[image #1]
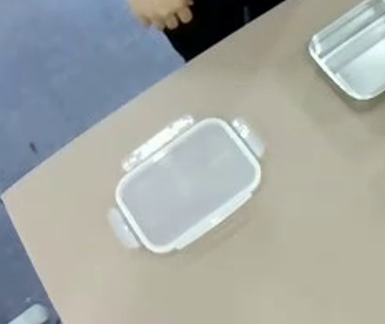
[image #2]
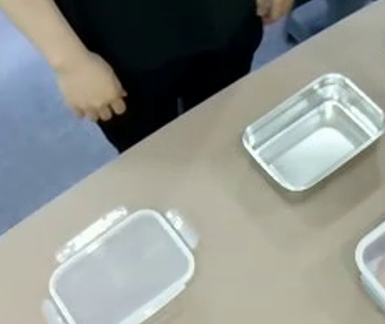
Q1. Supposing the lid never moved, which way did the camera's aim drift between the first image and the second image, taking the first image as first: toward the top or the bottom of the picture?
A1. the top

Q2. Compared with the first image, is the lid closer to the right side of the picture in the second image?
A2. no

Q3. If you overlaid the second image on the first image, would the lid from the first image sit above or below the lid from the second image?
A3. above

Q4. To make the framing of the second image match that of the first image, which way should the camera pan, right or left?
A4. left

